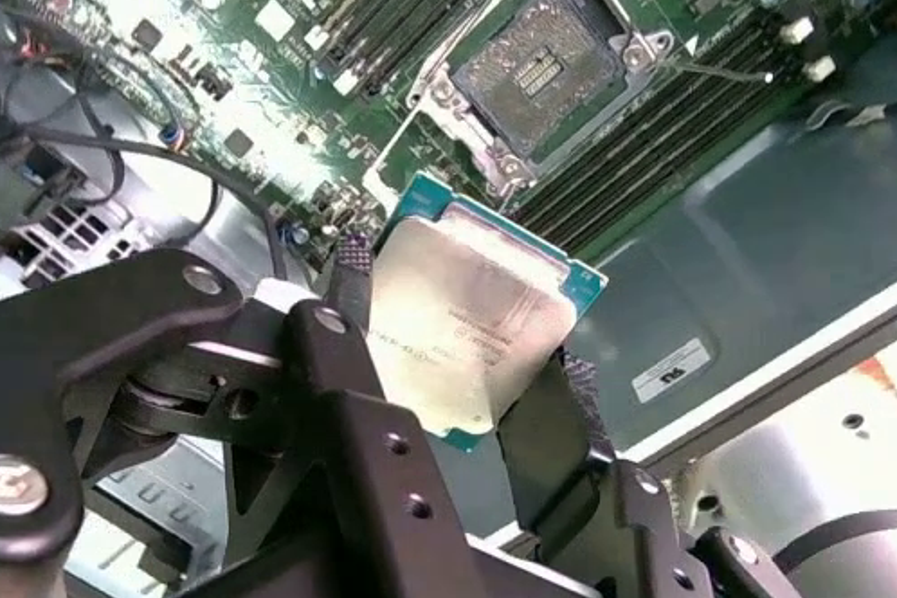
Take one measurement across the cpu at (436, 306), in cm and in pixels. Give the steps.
Actual size ≈ 4.1 cm
Edges: (373, 270), (541, 367)
Apparent size = √((541 − 373)² + (367 − 270)²) = 194 px
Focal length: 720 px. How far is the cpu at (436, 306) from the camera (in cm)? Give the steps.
Distance = focal length × actual size ÷ apparent size = 720 × 4.1 ÷ 194 = 15.2 cm
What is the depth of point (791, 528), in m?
0.38
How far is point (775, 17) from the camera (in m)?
0.29
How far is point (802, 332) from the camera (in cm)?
23.1
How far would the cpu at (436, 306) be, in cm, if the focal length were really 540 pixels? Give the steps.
Distance = focal length × actual size ÷ apparent size = 540 × 4.1 ÷ 194 = 11.4 cm
